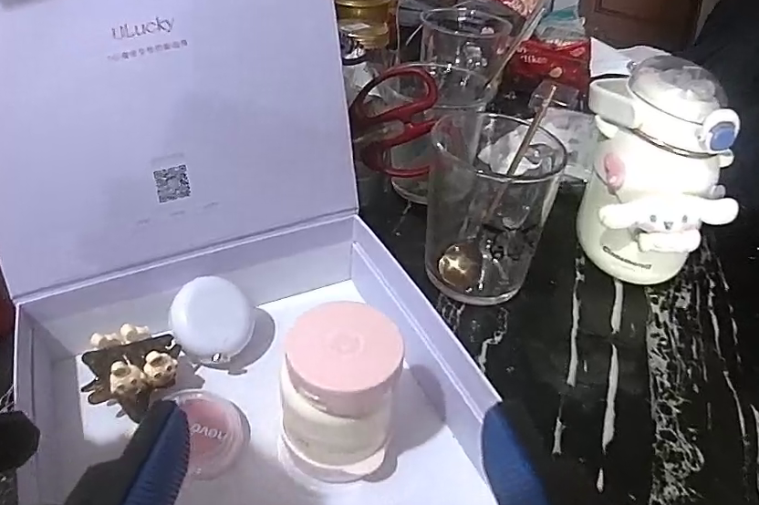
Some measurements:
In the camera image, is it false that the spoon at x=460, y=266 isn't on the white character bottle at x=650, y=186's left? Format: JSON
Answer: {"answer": "yes"}
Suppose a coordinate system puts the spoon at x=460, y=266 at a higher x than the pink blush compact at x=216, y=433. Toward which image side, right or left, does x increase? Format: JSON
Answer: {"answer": "right"}
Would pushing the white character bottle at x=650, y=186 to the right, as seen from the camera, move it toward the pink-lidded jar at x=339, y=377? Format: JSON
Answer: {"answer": "no"}
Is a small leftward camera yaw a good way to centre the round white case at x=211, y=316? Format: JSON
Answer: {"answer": "yes"}
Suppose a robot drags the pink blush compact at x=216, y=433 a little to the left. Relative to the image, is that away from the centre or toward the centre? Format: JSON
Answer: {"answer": "away from the centre"}
